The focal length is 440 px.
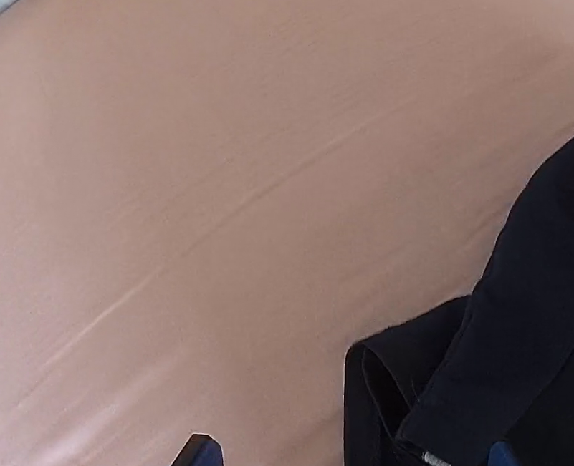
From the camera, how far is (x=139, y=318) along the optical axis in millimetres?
184

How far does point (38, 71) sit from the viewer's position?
0.31 meters

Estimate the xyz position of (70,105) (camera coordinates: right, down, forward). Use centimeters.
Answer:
(-14.4, -9.0, 26.7)

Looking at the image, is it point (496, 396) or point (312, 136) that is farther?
point (312, 136)

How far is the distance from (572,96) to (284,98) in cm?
14.3

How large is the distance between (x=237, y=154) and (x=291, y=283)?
2.79 inches

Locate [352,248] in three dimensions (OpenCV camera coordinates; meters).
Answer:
(0.026, 0.006, 0.174)

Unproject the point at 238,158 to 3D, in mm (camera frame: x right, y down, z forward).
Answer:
(-23, -35, 207)

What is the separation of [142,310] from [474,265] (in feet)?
0.45

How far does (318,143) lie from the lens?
201 millimetres

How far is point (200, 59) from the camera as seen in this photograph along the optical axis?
25.0cm

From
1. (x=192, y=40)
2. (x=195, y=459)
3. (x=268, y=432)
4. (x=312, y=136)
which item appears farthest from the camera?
(x=192, y=40)

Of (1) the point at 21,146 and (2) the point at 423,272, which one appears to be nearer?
(2) the point at 423,272

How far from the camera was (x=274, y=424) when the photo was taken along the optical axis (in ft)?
0.50

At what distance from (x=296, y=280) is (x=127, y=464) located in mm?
103

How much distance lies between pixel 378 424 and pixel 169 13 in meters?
0.29

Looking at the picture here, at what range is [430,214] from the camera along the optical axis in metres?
0.17

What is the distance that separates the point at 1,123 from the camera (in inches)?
11.40

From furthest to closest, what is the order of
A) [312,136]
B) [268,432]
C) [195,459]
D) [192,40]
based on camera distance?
[192,40] > [312,136] > [268,432] > [195,459]

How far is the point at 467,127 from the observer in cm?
18.8

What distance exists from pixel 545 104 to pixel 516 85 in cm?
1.8

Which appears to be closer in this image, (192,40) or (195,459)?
(195,459)

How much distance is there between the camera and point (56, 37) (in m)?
0.32
